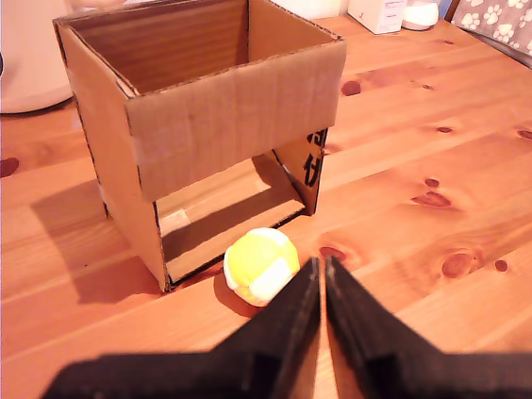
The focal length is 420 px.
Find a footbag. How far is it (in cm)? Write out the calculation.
Position in the image: (261, 266)
Edges: (233, 291), (286, 235)
Size in the image = √((286 - 233)² + (291 - 235)²) = 77 px
Physical size ≈ 5.7 cm
Depth = focal length · physical size / size in the image = 420 · 5.7 / 77 = 31.1 cm
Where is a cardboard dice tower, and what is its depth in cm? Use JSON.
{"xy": [236, 121], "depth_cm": 26.6}
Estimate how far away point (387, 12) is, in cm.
68.3
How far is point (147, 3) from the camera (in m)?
0.285
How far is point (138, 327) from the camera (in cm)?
30.6
